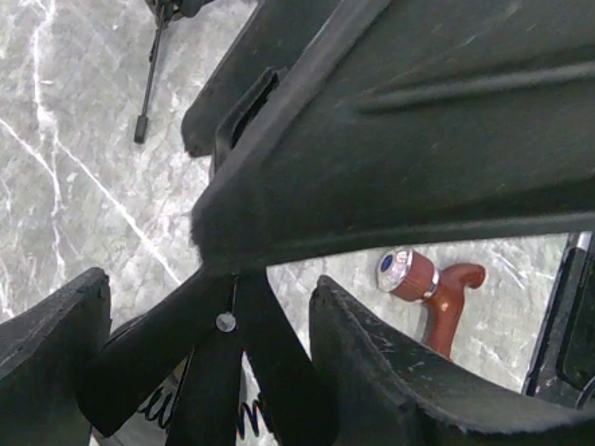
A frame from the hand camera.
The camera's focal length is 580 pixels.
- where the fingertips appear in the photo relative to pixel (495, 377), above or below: above
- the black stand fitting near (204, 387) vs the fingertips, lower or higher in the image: lower
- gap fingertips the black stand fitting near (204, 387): 2.8 centimeters
